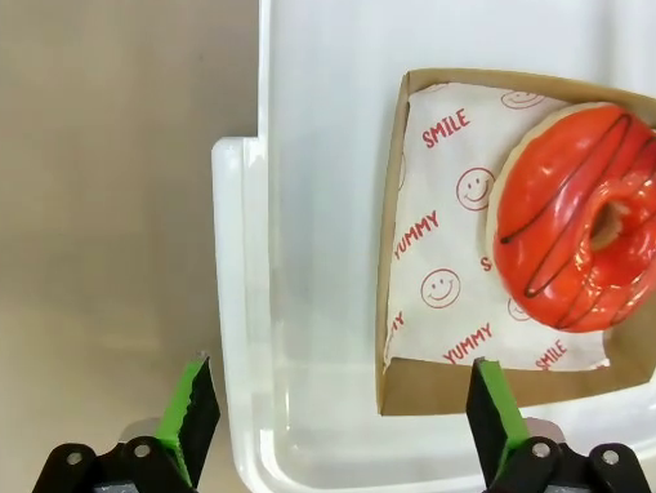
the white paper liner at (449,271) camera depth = 19.3 cm.
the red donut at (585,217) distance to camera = 15.4 cm.
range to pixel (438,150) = 17.7 cm.
